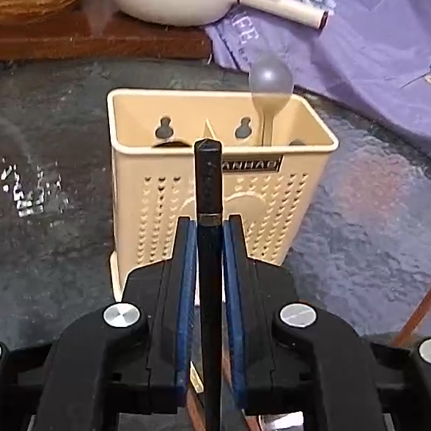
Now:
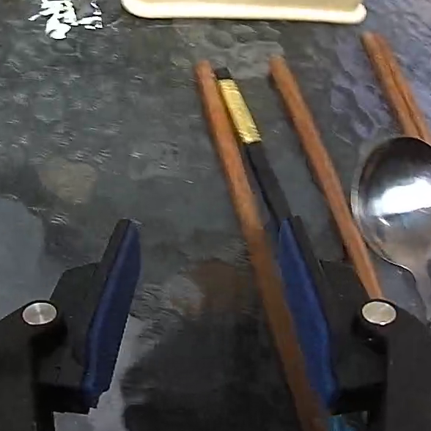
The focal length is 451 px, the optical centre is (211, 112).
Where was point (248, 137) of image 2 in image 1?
[197, 390]
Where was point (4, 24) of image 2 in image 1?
[36, 312]
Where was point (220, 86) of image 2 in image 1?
hidden
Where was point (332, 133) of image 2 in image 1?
hidden
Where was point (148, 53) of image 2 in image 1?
hidden
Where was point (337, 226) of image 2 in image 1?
out of view
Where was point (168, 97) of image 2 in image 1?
hidden
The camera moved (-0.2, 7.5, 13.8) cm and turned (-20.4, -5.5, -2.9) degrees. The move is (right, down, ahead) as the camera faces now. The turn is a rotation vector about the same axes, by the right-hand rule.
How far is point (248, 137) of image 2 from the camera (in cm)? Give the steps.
In image 1: (197, 390)
Lens distortion: too large to triangulate
Depth by eye ≈ 17.6 cm
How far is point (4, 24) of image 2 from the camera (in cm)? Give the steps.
In image 1: (36, 312)
Lens distortion: too large to triangulate
Depth by eye ≈ 20.8 cm
